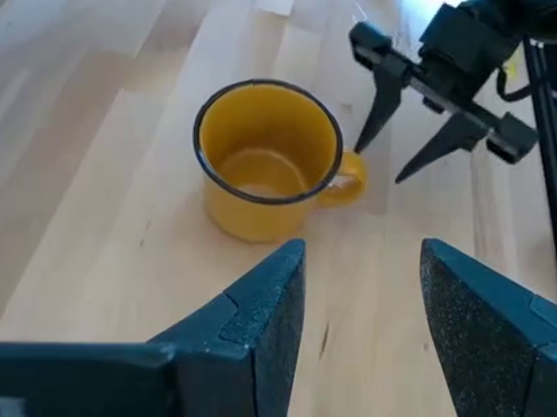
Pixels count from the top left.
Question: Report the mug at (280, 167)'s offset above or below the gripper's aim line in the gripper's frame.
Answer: You'd move 7.6cm down.

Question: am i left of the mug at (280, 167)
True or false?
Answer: False.

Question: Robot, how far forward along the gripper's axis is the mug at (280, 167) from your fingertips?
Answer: About 30.1cm along the axis.

